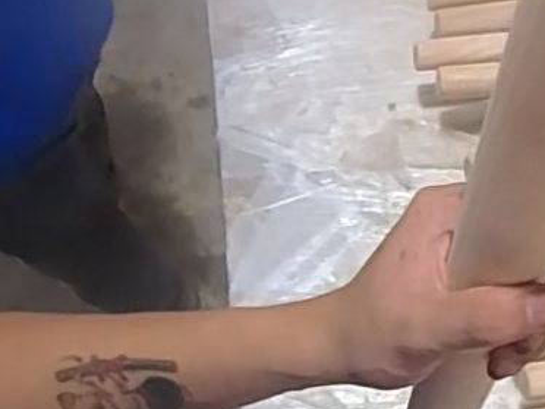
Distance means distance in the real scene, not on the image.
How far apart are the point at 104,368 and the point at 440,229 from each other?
190mm

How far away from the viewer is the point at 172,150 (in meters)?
1.913

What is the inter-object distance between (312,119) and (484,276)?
657 mm

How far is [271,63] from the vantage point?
1011mm

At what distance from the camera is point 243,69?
1.017m

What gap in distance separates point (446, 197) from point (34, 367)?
230mm

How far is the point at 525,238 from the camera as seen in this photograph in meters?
0.292

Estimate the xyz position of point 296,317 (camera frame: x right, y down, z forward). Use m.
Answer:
(0.012, 0.053, 0.410)

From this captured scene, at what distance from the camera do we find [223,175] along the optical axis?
0.955 meters

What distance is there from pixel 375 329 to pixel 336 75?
2.155ft

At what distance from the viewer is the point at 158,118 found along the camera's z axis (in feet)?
6.324

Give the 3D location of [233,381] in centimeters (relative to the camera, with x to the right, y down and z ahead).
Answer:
(-1.8, 8.6, 42.5)

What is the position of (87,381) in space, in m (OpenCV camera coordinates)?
(-0.092, 0.089, 0.447)

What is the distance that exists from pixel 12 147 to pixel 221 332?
0.526 m

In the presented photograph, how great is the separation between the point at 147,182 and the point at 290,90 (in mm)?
967

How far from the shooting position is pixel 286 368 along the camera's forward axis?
1.330 feet

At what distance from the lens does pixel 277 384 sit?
420 millimetres

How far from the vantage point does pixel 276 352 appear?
1.340ft
